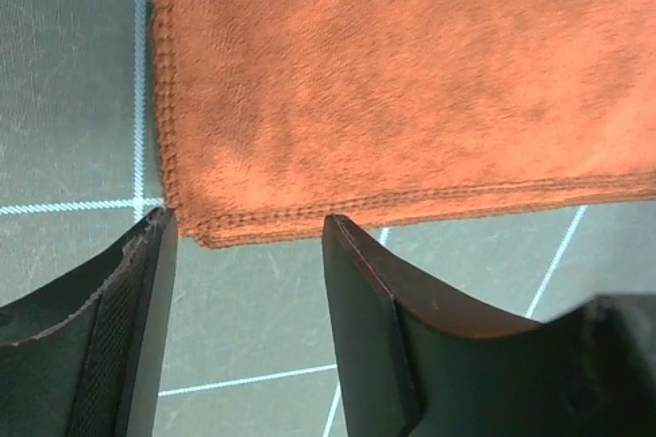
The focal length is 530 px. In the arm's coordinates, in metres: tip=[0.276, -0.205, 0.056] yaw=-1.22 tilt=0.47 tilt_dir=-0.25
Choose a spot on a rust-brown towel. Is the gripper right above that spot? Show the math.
Rust-brown towel: pixel (431, 26)
Where the gripper would land: (217, 160)
Error right in the image ≈ 0.074 m
Error up in the image ≈ 0.042 m
Image right, in the arm's axes = (cos(yaw), sin(yaw)) = (cos(-1.22), sin(-1.22)) = (0.344, -0.939)
Image up, in the arm's axes = (-sin(yaw), cos(yaw)) = (0.939, 0.344)
Move = error right * image right + error up * image up = 0.074 * (0.344, -0.939) + 0.042 * (0.939, 0.344) = (0.065, -0.055) m
Target = tip + move = (0.276, -0.205) + (0.065, -0.055) = (0.341, -0.260) m
Length of the move = sqrt(0.065^2 + (-0.055)^2) = 0.085 m
Lined up (within 0.02 m)? 0.085 >= 0.02, so no
